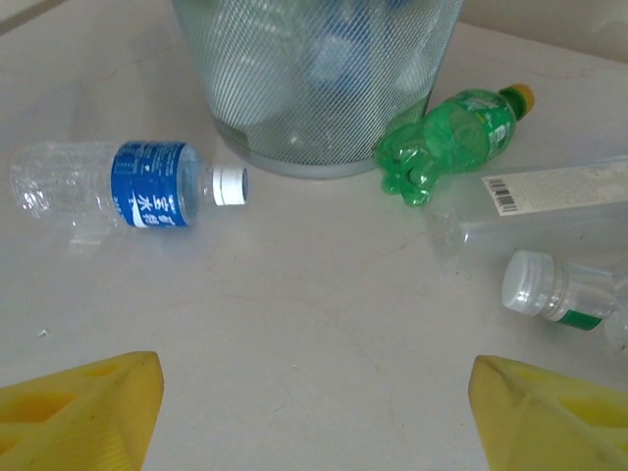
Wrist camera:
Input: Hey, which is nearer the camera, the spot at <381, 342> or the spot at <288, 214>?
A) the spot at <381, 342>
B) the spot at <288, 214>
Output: A)
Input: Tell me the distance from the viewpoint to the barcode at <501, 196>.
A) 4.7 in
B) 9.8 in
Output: B)
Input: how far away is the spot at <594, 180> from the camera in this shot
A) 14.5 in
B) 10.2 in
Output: B)
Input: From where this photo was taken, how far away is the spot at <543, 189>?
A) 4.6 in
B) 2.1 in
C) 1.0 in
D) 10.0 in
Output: D)
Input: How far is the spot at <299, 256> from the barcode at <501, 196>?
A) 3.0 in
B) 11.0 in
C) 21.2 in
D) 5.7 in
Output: D)
